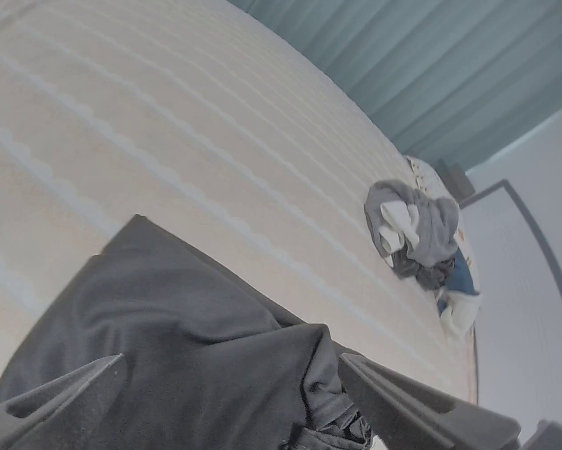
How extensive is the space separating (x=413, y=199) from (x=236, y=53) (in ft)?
1.676

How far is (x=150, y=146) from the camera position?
0.201m

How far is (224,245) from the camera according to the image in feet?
0.672

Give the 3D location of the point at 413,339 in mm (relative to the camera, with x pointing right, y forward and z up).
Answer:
(259, 387, -206)

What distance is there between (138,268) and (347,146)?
0.583 metres

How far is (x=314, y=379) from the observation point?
0.587 ft

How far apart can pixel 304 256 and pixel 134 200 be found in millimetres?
192

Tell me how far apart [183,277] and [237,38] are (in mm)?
705

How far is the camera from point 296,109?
495 millimetres

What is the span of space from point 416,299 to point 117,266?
54.8 centimetres

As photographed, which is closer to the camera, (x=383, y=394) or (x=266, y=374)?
(x=383, y=394)

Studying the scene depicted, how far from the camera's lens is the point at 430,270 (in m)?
0.490

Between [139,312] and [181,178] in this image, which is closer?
[139,312]

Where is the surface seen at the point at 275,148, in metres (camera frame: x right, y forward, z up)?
(-0.006, 0.347, 0.116)

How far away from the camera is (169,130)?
227 millimetres

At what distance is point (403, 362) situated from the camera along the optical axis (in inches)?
13.11

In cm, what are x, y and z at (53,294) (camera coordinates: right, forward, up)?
(-14.2, 9.7, -4.2)

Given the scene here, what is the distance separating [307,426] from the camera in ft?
0.517

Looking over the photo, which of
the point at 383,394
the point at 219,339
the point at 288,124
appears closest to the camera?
the point at 383,394

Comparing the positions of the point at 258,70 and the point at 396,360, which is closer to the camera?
the point at 396,360

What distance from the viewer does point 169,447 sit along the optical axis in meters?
0.090

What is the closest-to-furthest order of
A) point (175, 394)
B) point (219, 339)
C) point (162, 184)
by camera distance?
point (175, 394), point (219, 339), point (162, 184)

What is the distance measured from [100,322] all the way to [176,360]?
5.3cm
